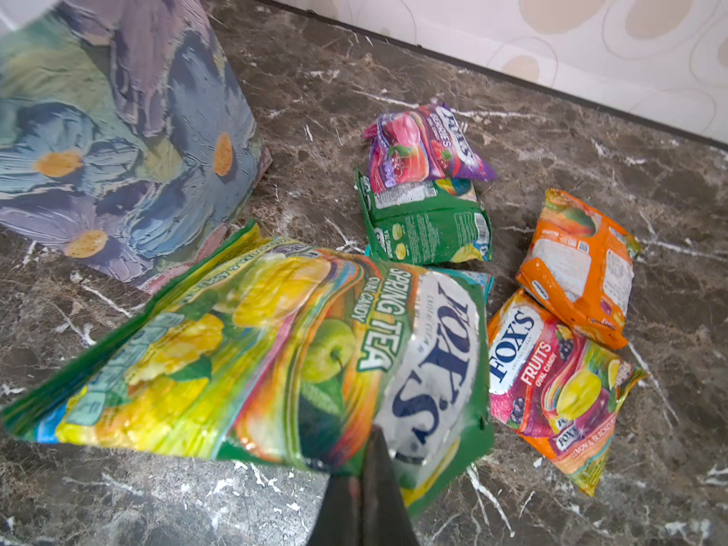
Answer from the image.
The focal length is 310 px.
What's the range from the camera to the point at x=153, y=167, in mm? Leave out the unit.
210

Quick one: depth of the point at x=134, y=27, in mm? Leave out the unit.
156

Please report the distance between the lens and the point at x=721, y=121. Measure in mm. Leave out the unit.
433

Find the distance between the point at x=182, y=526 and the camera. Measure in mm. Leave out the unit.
294

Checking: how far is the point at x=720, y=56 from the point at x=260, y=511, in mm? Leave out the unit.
722

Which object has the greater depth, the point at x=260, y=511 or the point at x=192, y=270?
point at x=260, y=511

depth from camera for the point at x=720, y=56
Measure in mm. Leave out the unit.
377

